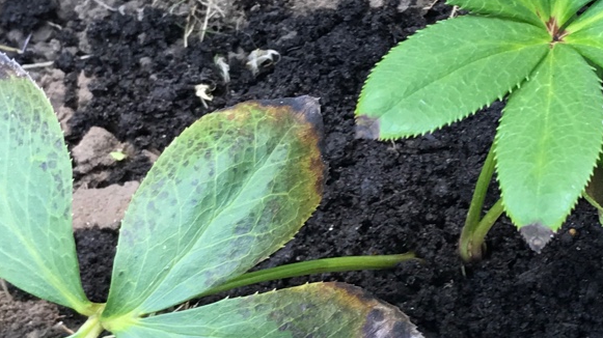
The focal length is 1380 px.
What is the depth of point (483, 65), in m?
0.464
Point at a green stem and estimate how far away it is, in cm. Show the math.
Location: (311, 270)
Endpoints: (197, 297), (414, 254)
Size in the image = √((414 - 197)² + (297 - 254)²) = 221 px
Real size ≈ 8.8 cm
Distance from the camera = focal length × real size / size in the image = 1380 × 8.8 / 221 = 55.0 cm
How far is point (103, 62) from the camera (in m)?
0.654
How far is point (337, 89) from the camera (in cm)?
63.1
